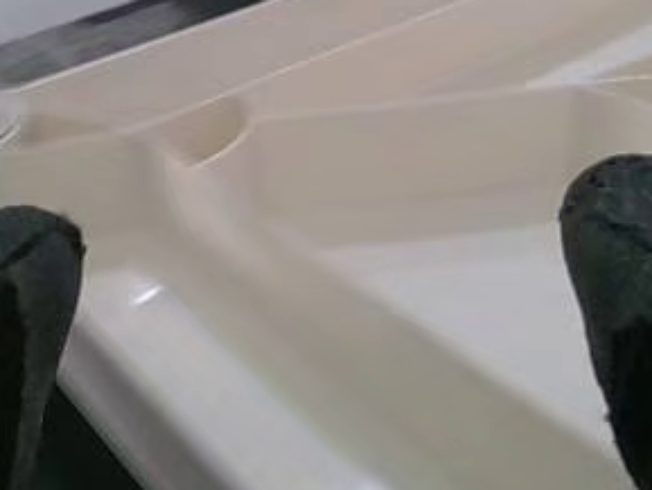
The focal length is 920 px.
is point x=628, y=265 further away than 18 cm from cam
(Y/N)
N
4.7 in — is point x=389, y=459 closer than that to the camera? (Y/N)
N
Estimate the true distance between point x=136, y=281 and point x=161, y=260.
0.8 cm
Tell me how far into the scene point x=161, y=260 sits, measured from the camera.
21.6 cm
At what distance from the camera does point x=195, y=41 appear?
26.5 cm
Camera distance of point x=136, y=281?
21.1 cm
